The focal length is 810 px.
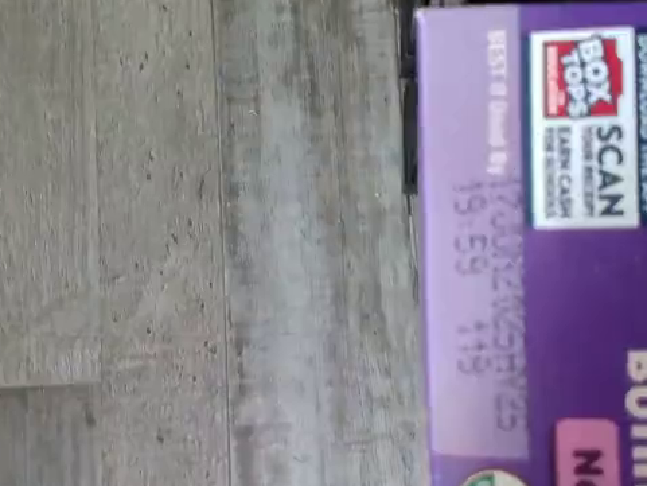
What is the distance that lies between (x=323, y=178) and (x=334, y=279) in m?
0.047

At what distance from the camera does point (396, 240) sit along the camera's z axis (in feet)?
1.227

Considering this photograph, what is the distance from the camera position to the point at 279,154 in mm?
380

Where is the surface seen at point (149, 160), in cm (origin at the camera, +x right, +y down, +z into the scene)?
(-8.0, -3.8, 38.2)

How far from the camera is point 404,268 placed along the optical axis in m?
0.372

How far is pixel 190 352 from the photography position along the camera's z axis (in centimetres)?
37.2

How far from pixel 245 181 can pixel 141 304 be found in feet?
0.242

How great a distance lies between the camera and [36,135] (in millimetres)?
386

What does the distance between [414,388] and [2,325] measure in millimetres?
189

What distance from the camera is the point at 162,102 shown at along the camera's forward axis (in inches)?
15.15

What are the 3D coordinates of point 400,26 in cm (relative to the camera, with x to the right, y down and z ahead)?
(3.6, -10.1, 38.3)

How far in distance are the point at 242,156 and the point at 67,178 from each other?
81 millimetres

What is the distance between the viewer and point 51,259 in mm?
379

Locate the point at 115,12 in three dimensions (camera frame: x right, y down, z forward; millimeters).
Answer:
(-97, -107, 390)

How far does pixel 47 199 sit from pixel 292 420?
151 mm

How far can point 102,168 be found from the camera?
1.255ft

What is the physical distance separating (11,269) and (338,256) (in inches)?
5.86

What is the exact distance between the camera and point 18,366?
0.374 metres
